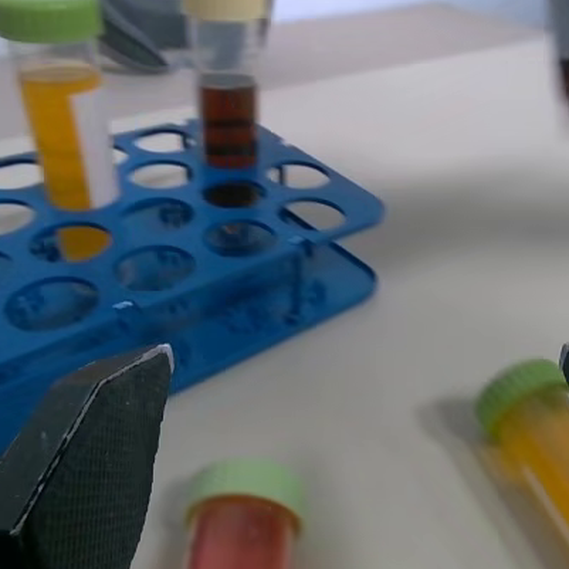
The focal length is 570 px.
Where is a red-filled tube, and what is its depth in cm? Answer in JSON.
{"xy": [246, 501], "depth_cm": 14.7}
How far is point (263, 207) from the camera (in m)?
0.23
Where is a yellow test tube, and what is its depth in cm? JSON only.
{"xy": [525, 413], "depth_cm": 18.5}
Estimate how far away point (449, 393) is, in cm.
21.0
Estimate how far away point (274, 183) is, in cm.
24.5
